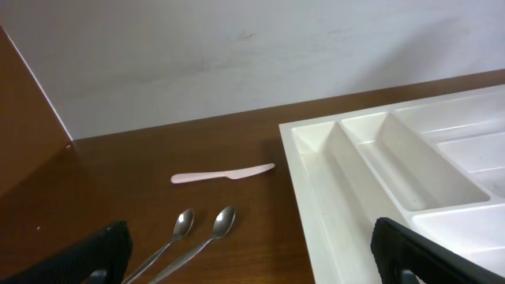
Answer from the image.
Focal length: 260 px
How far to go forward till I'm level with the spoon at (185, 220)?
Answer: About 0.182 m along the axis.
How far to go forward till I'm level with the pale plastic knife?
Answer: About 0.277 m along the axis.
My fingers vs the spoon at (185, 220): how far apart, left to right?
Answer: Maybe 0.088 m left.
Where does the pale plastic knife sit, left or right, with respect to the gripper?
Answer: Left, as far as I can tell.
